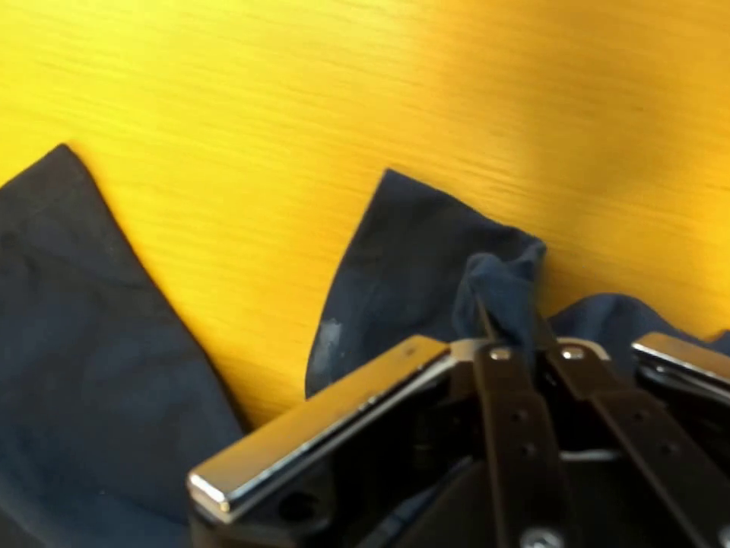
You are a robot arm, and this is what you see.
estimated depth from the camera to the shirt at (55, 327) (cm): 28.1
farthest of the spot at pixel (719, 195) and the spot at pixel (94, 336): spot at pixel (94, 336)
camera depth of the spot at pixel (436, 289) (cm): 25.3
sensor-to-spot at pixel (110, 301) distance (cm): 27.7
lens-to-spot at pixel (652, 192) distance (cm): 24.4
